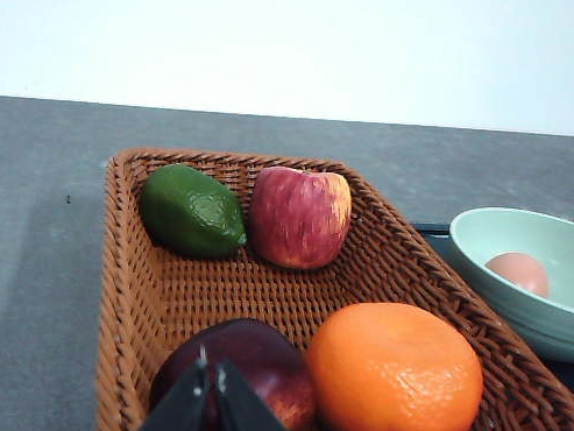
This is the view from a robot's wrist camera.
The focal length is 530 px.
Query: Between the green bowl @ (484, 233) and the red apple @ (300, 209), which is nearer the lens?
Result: The red apple
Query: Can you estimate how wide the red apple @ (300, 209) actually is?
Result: ~68 mm
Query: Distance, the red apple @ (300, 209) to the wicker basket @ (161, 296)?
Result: ~106 mm
